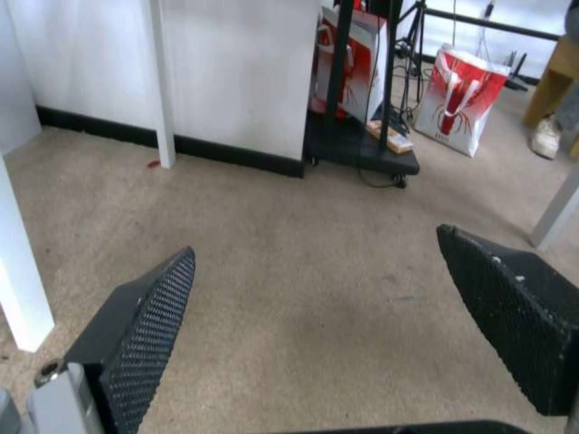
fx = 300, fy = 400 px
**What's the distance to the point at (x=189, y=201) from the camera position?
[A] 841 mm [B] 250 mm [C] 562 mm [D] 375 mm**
[A]

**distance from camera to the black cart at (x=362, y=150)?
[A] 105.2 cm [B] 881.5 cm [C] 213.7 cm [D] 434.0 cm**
[A]

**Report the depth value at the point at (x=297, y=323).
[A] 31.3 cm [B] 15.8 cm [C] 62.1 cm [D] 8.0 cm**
[C]

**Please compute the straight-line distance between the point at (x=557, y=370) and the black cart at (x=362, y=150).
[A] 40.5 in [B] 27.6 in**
[A]

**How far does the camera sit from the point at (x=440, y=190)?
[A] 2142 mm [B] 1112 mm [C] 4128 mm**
[B]

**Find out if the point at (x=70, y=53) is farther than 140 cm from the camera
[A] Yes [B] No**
[B]

